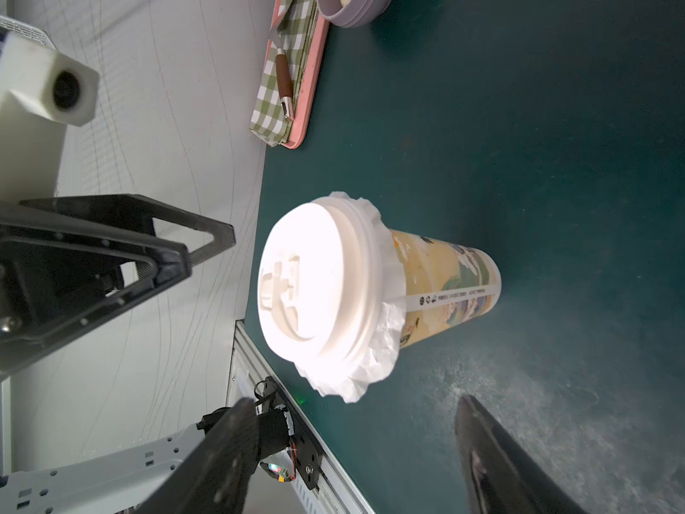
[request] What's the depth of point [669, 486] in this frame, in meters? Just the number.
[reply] 0.174
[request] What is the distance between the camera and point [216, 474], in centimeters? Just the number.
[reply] 7.3
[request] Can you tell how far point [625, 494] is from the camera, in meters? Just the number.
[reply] 0.189
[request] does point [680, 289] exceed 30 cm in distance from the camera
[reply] no
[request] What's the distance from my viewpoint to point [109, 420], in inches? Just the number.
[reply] 25.7
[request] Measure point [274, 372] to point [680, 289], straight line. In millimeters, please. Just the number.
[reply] 564
